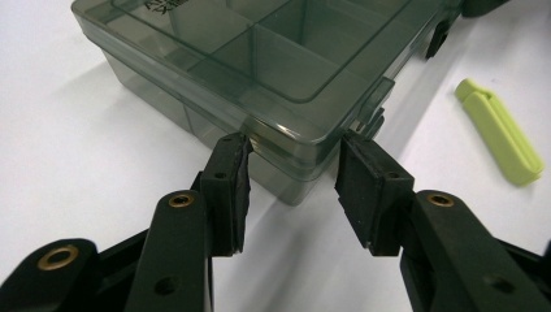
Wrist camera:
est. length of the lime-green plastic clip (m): 0.066
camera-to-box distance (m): 0.102
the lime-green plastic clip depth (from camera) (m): 0.134
